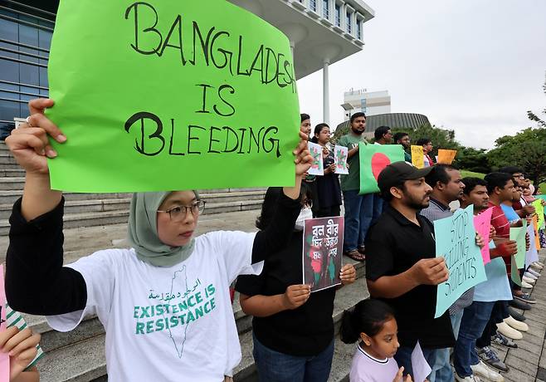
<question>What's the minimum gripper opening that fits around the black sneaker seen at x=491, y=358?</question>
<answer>Around 0.3 feet</answer>
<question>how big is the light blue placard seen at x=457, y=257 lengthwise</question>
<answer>Around 1.5 feet</answer>
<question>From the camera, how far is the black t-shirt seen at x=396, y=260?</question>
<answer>Around 4.5 feet</answer>
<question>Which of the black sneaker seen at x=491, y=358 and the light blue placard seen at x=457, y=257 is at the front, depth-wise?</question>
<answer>The light blue placard</answer>
